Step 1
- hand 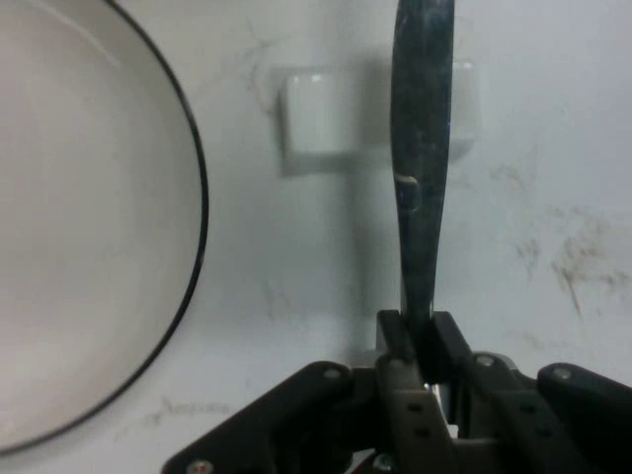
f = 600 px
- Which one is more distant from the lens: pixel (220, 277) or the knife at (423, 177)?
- pixel (220, 277)
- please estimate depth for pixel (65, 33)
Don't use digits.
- twenty-two centimetres
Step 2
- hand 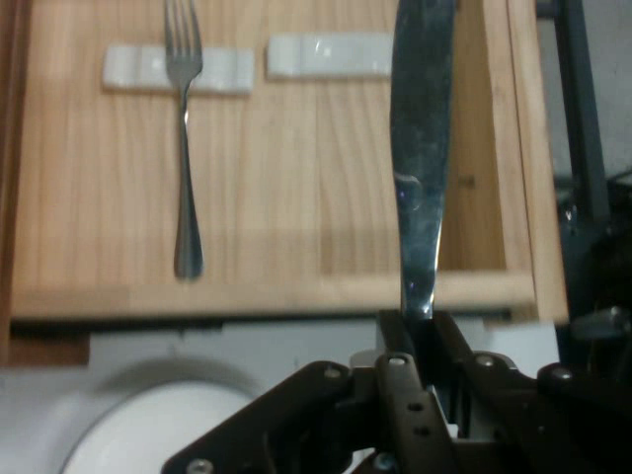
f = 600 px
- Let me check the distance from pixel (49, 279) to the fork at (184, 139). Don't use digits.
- fourteen centimetres
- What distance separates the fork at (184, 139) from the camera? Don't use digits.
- forty-five centimetres
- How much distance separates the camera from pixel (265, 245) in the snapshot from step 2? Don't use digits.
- forty-four centimetres
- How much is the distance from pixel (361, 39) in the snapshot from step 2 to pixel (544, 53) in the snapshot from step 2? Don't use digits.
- thirteen centimetres
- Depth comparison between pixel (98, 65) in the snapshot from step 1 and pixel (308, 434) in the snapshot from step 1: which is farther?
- pixel (98, 65) in the snapshot from step 1
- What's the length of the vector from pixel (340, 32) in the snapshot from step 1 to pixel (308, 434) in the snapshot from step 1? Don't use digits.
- sixteen centimetres
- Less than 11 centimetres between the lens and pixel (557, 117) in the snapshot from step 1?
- no
